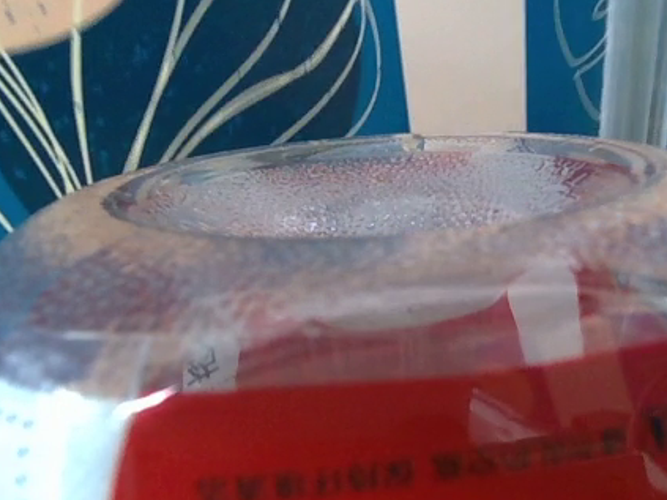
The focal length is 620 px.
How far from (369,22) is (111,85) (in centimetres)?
12.5

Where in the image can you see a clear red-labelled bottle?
(418, 281)

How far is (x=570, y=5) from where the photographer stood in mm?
393

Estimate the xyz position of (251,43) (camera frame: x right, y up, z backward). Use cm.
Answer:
(-3.2, 8.3, -25.7)

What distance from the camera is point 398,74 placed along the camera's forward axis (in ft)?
1.032

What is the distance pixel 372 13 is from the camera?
29.2 cm

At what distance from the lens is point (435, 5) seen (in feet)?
1.038

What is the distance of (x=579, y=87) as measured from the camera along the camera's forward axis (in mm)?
433

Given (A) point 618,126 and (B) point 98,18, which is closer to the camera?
(B) point 98,18

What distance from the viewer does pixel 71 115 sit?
8.76 inches

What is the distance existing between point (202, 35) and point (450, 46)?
14.6 cm

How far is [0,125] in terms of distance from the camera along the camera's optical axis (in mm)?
210

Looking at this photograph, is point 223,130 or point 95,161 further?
point 223,130

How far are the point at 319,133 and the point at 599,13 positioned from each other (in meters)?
0.254

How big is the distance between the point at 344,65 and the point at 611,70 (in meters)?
0.260

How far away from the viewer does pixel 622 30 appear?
0.431 metres

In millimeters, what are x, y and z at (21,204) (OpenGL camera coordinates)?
(-104, 15, -221)

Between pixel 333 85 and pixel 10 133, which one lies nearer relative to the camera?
pixel 10 133
